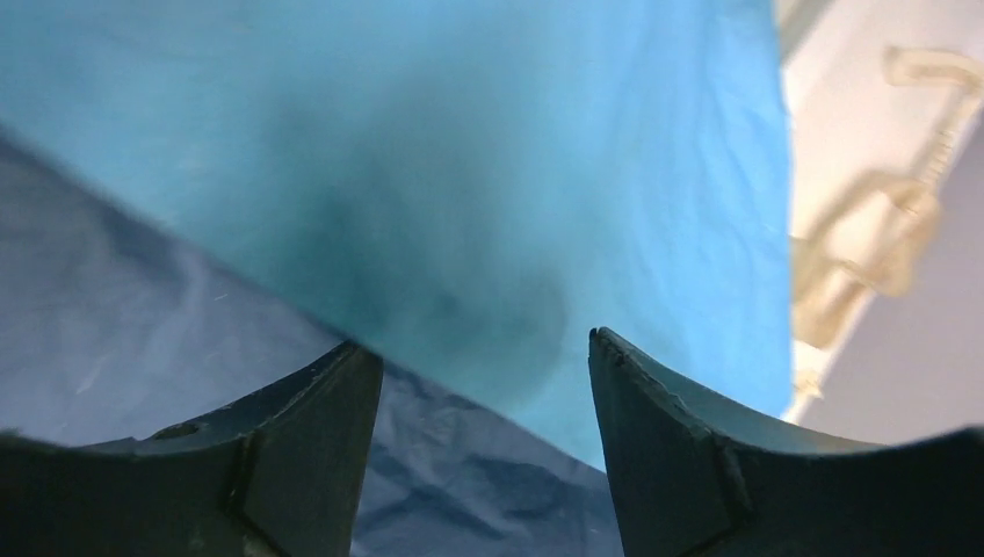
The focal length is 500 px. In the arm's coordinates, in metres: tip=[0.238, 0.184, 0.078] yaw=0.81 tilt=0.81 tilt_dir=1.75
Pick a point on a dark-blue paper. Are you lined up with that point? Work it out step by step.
Dark-blue paper: at (106, 302)
Going straight down, the gripper lands at: (398, 284)
Error right in the image ≈ -0.097 m
Error up in the image ≈ 0.007 m (measured parallel to the ground, though from here the point appears below the landing spot)
Image right, in the arm's axes = (cos(yaw), sin(yaw)) = (cos(0.81), sin(0.81)) = (0.689, 0.724)
Image up, in the arm's axes = (-sin(yaw), cos(yaw)) = (-0.724, 0.689)
Move = error right × image right + error up × image up = -0.097 × (0.689, 0.724) + 0.007 × (-0.724, 0.689) = (-0.072, -0.065) m
New position = tip + move = (0.238, 0.184) + (-0.072, -0.065) = (0.166, 0.119) m
Length of the move = √((-0.072)² + (-0.065)²) = 0.097 m
Lined up (within 0.02 m)? 0.097 ≥ 0.02, so no
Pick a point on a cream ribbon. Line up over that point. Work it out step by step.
Cream ribbon: at (870, 232)
Going straight down, the gripper lands at: (398, 284)
Error right in the image ≈ 0.408 m
Error up in the image ≈ -0.016 m (measured parallel to the ground, though from here the point appears above the landing spot)
Image right, in the arm's axes = (cos(yaw), sin(yaw)) = (cos(0.81), sin(0.81)) = (0.689, 0.724)
Image up, in the arm's axes = (-sin(yaw), cos(yaw)) = (-0.724, 0.689)
Move = error right × image right + error up × image up = 0.408 × (0.689, 0.724) + (-0.016) × (-0.724, 0.689) = (0.293, 0.284) m
New position = tip + move = (0.238, 0.184) + (0.293, 0.284) = (0.531, 0.468) m
Length of the move = √(0.293² + 0.284²) = 0.408 m
Lined up already (within 0.02 m)? 0.408 ≥ 0.02, so no
